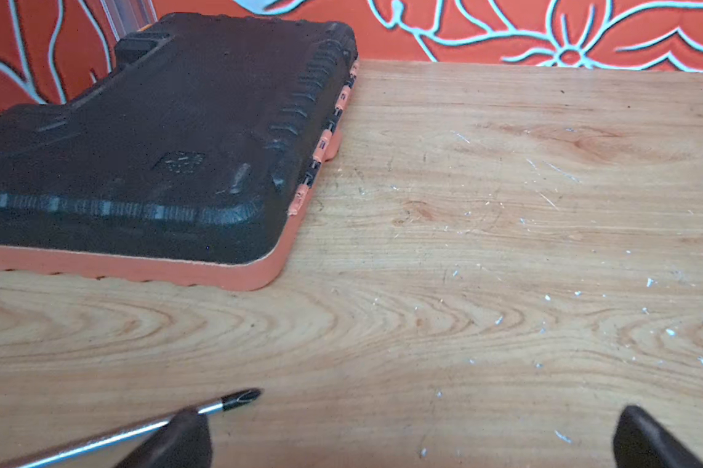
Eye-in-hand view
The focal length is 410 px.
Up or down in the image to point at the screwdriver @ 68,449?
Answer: down
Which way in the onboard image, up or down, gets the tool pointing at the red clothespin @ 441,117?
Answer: no red clothespin visible
